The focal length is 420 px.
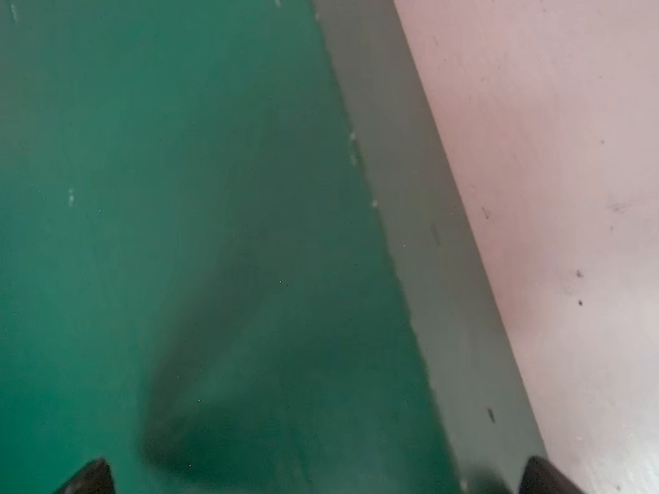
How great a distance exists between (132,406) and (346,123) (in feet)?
0.302

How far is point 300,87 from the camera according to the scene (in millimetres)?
87

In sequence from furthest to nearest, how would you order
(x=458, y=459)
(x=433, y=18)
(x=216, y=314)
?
(x=433, y=18)
(x=216, y=314)
(x=458, y=459)

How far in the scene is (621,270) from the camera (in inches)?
6.33

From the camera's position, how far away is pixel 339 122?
0.085 m

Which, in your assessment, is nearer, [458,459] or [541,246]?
[458,459]

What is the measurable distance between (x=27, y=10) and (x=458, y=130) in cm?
16.2

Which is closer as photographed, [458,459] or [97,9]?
[458,459]

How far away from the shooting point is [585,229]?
16.6 cm

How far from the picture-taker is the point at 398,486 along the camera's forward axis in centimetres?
8.3

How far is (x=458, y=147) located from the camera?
7.32 inches

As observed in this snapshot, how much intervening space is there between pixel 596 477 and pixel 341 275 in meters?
0.150

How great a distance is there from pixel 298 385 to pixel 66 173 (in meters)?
0.088

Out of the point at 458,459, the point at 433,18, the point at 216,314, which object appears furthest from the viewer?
the point at 433,18

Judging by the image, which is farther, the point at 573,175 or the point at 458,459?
the point at 573,175

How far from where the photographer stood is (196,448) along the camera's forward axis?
0.106 metres

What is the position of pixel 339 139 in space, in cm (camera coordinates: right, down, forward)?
(0.2, -2.0, 8.5)

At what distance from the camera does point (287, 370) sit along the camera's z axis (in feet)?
0.308

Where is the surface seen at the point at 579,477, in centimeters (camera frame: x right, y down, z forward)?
(9.8, 8.5, 16.8)

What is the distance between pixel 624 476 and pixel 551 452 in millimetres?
25

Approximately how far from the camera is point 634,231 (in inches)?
6.24

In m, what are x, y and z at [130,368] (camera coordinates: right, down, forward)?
(-0.055, 0.031, 0.115)

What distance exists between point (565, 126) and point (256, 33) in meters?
0.134
